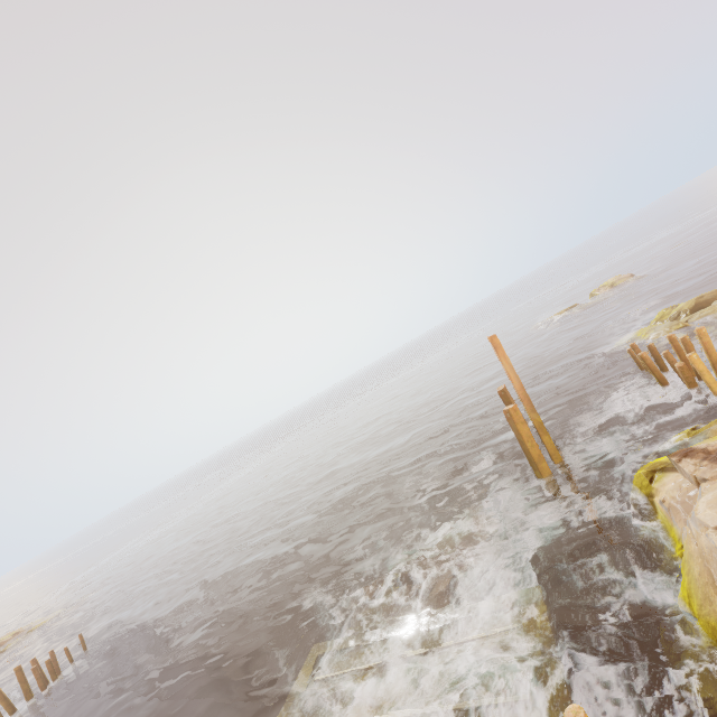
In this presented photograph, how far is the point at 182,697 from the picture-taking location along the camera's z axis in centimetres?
1348

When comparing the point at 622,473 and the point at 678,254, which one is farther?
the point at 678,254

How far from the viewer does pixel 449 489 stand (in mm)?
17750

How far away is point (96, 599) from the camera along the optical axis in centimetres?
3772

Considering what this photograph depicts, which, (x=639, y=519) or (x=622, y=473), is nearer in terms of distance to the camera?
(x=639, y=519)

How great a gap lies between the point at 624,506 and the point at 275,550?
64.5 ft

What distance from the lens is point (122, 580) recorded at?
3981 centimetres

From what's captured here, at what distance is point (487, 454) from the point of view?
755 inches

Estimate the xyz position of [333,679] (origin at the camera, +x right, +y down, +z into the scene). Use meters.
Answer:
(-0.65, 8.30, 9.27)

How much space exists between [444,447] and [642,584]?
15.9m

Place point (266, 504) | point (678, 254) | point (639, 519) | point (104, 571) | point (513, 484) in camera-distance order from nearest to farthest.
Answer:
1. point (639, 519)
2. point (513, 484)
3. point (266, 504)
4. point (678, 254)
5. point (104, 571)

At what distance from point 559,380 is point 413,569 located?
17542mm

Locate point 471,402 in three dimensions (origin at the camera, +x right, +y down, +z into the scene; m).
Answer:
(9.75, 3.83, 31.05)

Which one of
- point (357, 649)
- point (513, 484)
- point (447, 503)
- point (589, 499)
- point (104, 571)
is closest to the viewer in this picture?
point (357, 649)

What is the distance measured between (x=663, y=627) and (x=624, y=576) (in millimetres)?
1595

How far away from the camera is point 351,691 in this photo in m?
8.60

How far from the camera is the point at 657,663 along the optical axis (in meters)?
6.58

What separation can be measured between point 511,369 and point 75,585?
7486 cm

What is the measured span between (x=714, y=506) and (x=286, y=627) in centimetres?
1436

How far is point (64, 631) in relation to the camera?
3262 cm

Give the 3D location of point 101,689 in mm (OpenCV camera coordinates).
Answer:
(-12685, 16333, 17688)

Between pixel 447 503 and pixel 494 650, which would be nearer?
pixel 494 650

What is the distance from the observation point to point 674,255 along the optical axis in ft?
146
